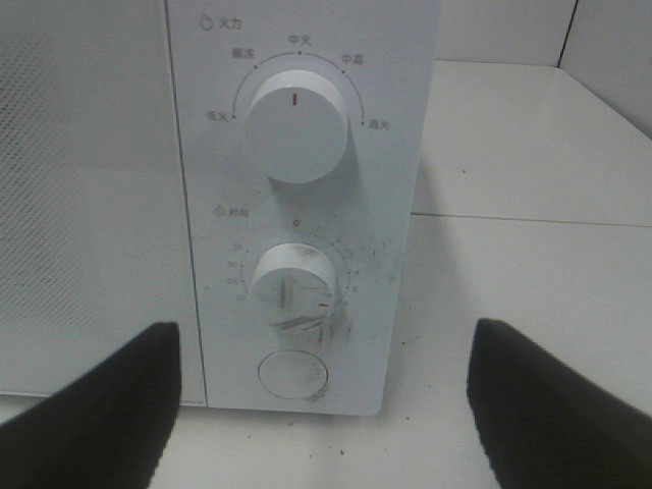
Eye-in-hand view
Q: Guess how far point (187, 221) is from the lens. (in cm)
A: 21.5 centimetres
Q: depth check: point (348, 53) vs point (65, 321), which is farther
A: Point (65, 321)
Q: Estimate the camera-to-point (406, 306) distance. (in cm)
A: 38.1 centimetres
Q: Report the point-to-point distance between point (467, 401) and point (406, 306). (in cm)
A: 9.0 centimetres
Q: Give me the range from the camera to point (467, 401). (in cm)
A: 30.8 centimetres
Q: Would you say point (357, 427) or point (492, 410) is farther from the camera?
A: Point (357, 427)
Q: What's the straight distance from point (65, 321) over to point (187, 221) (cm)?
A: 9.0 centimetres
